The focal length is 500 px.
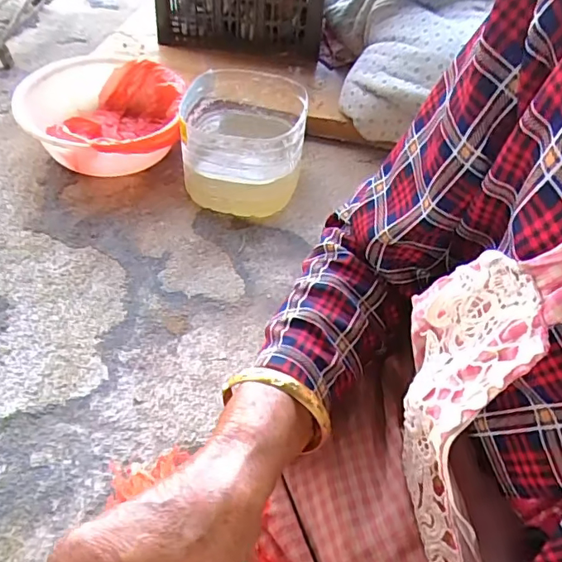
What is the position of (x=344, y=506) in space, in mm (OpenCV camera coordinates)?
(39, 137, 303)

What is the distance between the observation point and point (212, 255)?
3.271 ft

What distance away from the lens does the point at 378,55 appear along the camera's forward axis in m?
1.14

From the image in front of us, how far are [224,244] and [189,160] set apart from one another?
0.18 m

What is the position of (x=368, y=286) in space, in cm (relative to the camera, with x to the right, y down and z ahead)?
(5.9, 0.4, 33.7)

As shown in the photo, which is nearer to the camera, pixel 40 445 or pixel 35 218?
pixel 40 445

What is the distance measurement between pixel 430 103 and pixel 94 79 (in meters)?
1.13

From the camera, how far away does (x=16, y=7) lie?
1505 millimetres

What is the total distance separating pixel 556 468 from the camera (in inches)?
8.78

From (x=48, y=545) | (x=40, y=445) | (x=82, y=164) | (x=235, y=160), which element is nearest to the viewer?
(x=48, y=545)

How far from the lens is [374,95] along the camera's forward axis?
113.3 cm

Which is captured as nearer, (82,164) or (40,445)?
(40,445)

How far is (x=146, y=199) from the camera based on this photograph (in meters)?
1.10

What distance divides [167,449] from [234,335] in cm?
22.5

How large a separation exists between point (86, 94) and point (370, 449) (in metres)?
1.19

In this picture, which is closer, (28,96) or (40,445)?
(40,445)

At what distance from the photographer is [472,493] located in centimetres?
28.1

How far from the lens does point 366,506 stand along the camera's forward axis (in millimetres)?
300

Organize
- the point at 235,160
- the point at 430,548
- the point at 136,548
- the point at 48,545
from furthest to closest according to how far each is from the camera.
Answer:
1. the point at 235,160
2. the point at 48,545
3. the point at 430,548
4. the point at 136,548

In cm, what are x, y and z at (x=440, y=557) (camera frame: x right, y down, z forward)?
(8.5, 14.7, 26.5)

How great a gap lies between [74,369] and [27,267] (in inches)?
10.04

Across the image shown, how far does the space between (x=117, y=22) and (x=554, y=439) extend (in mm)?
1841

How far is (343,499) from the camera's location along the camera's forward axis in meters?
0.30
